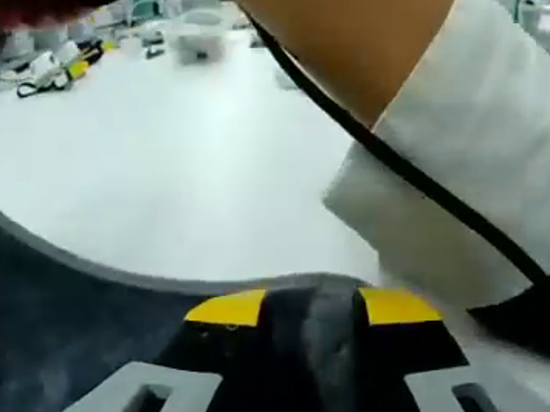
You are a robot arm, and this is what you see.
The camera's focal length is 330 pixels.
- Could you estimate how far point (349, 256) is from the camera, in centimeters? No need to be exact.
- About 21 centimeters.
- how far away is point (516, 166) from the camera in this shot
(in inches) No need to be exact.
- Point (516, 166) sits about 3 inches away.
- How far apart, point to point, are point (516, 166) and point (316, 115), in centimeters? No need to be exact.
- roughly 35 centimeters
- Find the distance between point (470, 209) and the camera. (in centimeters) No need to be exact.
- Maybe 10 centimeters.
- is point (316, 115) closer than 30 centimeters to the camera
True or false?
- false
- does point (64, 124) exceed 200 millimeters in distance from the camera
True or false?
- true
